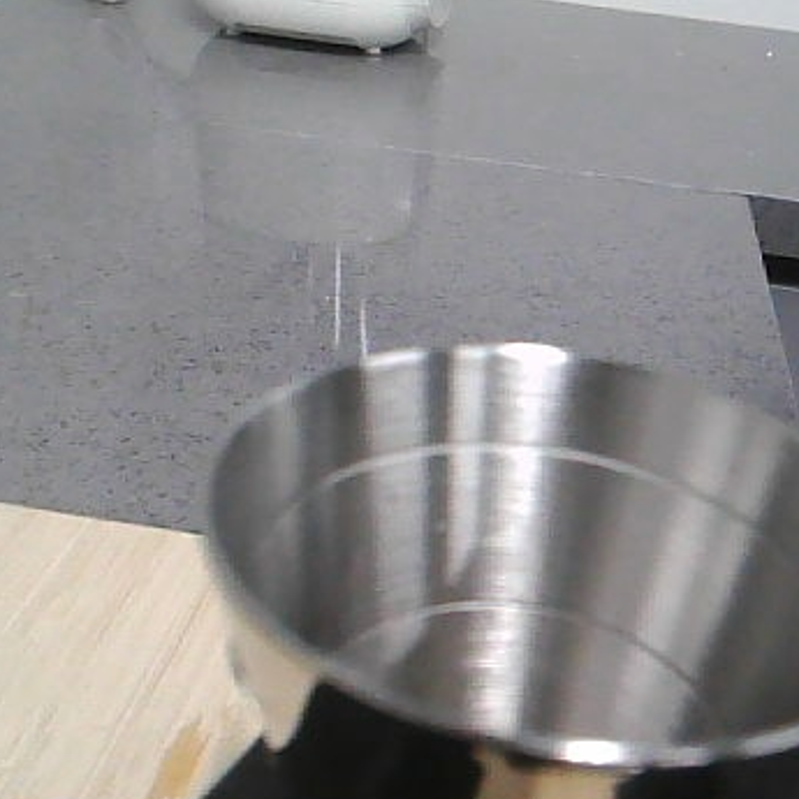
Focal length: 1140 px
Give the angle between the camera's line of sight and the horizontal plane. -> 30 deg
